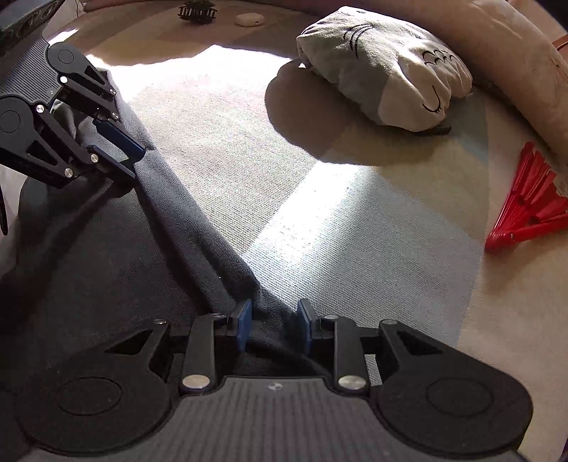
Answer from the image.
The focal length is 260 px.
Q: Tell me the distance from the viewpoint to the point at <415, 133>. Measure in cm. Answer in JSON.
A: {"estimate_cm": 24.6}
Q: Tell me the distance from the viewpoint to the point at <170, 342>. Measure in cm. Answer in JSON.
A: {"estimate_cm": 8.3}
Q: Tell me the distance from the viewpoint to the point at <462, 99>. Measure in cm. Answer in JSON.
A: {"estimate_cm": 29.8}
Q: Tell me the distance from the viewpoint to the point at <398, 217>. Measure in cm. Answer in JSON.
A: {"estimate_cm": 20.1}
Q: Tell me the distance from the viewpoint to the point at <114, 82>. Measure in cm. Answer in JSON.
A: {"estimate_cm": 28.1}
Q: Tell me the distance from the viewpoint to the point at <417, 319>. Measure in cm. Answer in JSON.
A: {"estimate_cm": 16.8}
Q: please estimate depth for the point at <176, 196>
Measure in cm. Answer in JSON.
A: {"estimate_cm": 19.5}
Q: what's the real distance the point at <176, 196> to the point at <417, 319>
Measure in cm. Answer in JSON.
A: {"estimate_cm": 20.4}
